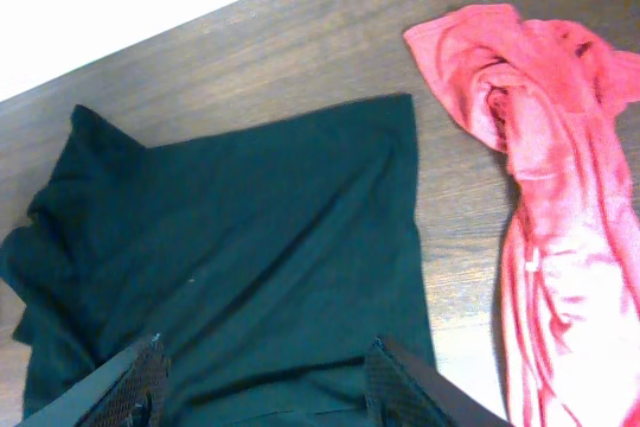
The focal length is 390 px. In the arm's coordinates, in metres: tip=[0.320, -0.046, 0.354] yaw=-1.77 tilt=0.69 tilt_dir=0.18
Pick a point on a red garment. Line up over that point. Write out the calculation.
Red garment: pixel (532, 83)
Where the gripper would land: (359, 306)
Offset right in the picture ≈ 0.179 m
Offset up in the picture ≈ 0.218 m
Picture right, in the arm's axes = (cos(yaw), sin(yaw)) = (cos(-1.77), sin(-1.77)) = (-0.198, -0.980)
Picture up, in the arm's axes = (-sin(yaw), cos(yaw)) = (0.980, -0.198)
Move = offset right × picture right + offset up × picture up = 0.179 × (-0.198, -0.980) + 0.218 × (0.980, -0.198) = (0.178, -0.219) m
Goal = tip + move = (0.320, -0.046) + (0.178, -0.219) = (0.498, -0.265) m
Distance to move = √(0.178² + (-0.219)²) = 0.282 m
Lined up already (within 0.02 m)? 0.282 ≥ 0.02, so no
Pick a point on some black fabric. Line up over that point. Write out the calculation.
Black fabric: pixel (226, 241)
Where the gripper would land: (359, 306)
Offset right in the picture ≈ -0.162 m
Offset up in the picture ≈ 0.078 m
Picture right, in the arm's axes = (cos(yaw), sin(yaw)) = (cos(-1.77), sin(-1.77)) = (-0.198, -0.980)
Picture up, in the arm's axes = (-sin(yaw), cos(yaw)) = (0.980, -0.198)
Move = offset right × picture right + offset up × picture up = -0.162 × (-0.198, -0.980) + 0.078 × (0.980, -0.198) = (0.109, 0.143) m
Goal = tip + move = (0.320, -0.046) + (0.109, 0.143) = (0.429, 0.097) m
Distance to move = √(0.109² + 0.143²) = 0.180 m
Lined up already (within 0.02 m)? 0.180 ≥ 0.02, so no
